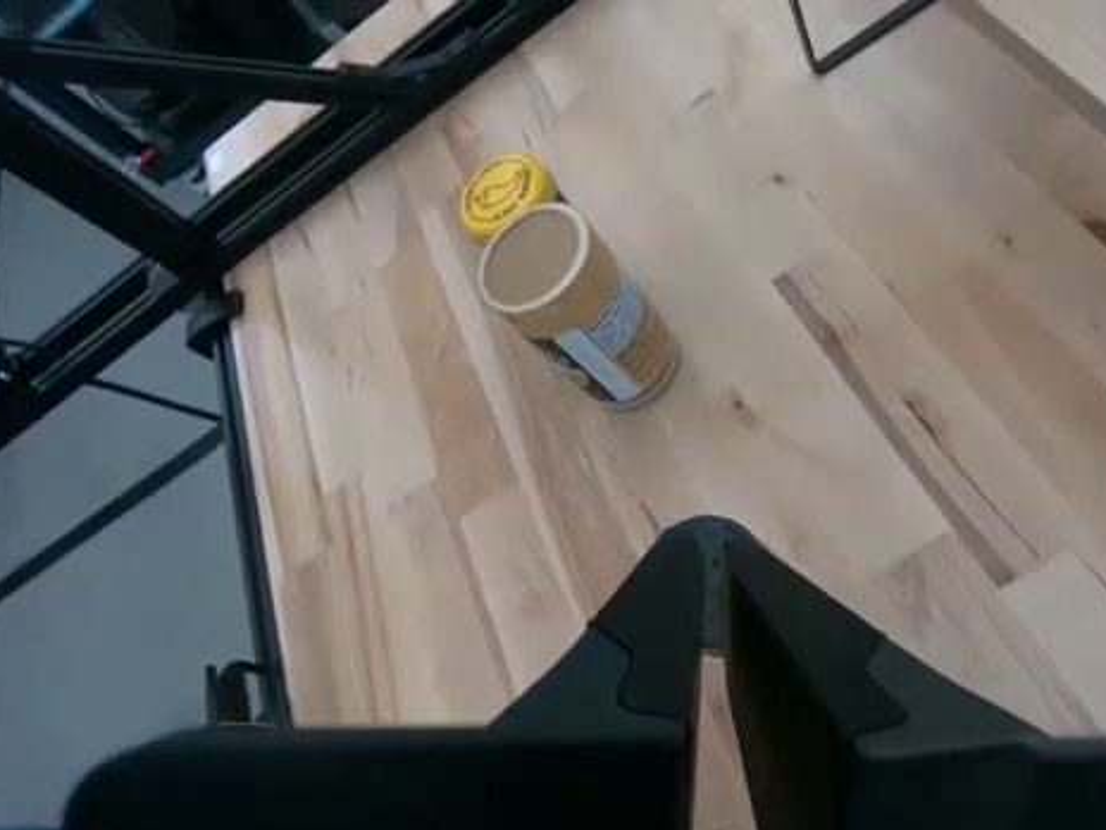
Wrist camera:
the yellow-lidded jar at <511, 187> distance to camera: 37.2 centimeters
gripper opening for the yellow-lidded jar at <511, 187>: 4.7 centimeters
